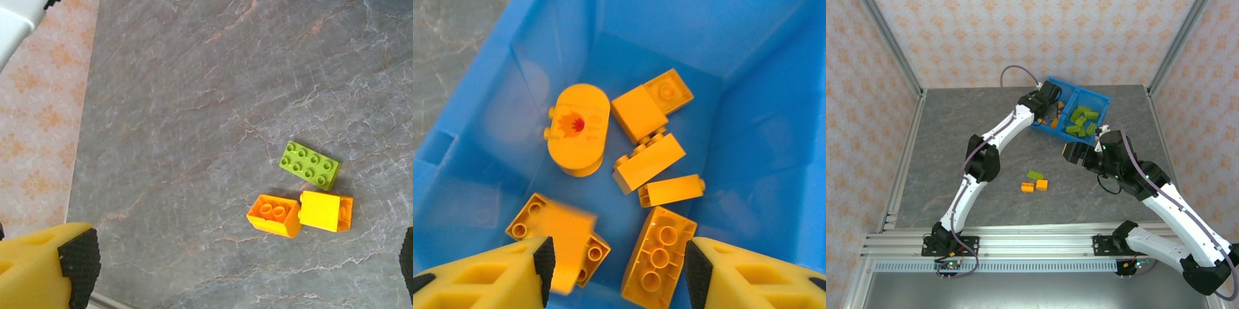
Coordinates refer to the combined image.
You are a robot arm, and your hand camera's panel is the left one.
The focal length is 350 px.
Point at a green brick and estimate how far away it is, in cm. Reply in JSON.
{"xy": [309, 165], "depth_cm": 36.5}
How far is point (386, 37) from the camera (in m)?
0.353
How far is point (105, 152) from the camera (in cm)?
63.7
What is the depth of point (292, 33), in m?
0.428
